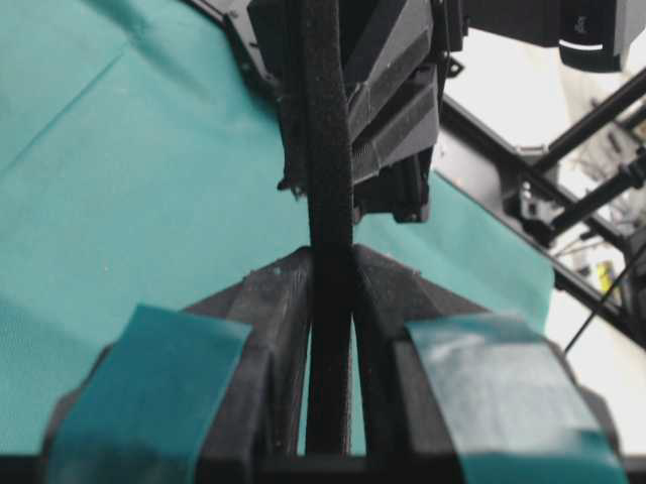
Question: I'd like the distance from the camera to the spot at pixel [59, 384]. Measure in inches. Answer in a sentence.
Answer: It's 12.5 in away.

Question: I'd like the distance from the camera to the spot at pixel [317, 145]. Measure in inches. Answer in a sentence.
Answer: It's 5.6 in away.

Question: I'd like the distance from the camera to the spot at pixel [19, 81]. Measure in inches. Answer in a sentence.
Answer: It's 16.6 in away.

